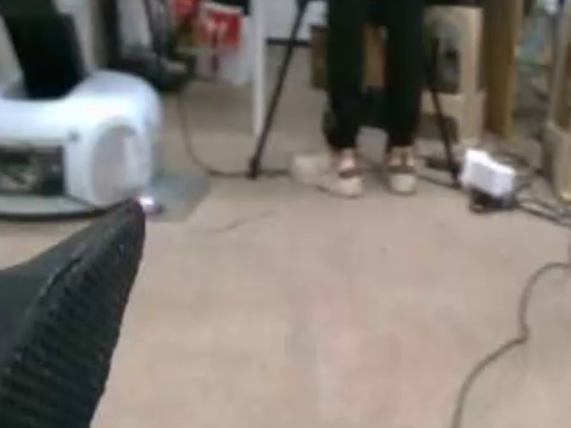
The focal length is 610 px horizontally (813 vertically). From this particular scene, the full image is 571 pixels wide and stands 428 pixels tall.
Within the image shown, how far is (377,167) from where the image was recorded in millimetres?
2014

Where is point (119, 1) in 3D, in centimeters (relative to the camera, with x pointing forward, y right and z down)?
(276.9, -71.4, -69.8)

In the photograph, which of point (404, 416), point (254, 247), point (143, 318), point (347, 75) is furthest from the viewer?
point (347, 75)

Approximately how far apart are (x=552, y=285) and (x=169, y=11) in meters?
2.50

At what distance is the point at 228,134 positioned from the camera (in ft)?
7.38

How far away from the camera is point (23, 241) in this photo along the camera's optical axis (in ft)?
4.75

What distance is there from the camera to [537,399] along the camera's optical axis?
98.2cm

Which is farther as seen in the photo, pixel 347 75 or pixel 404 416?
pixel 347 75

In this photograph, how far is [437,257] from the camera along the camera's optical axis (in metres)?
1.45

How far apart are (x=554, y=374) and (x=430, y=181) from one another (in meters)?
0.94

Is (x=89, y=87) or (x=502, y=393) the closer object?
(x=502, y=393)

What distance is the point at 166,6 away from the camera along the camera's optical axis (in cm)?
328.0

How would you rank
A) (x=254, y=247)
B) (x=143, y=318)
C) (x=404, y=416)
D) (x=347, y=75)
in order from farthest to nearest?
(x=347, y=75)
(x=254, y=247)
(x=143, y=318)
(x=404, y=416)

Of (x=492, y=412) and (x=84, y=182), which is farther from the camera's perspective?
(x=84, y=182)

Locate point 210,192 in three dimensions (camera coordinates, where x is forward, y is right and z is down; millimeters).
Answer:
(1756, -204, -46)

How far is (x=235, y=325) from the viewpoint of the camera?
1163 millimetres

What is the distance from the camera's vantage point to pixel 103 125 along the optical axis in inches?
61.10

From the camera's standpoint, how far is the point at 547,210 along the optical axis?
5.655 feet

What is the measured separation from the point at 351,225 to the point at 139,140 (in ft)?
1.87

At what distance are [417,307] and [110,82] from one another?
973mm

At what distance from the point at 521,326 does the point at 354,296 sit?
0.34 metres

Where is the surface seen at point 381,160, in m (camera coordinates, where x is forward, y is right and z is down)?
(2.051, 0.331, -0.138)

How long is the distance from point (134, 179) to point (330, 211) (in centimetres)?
51.6
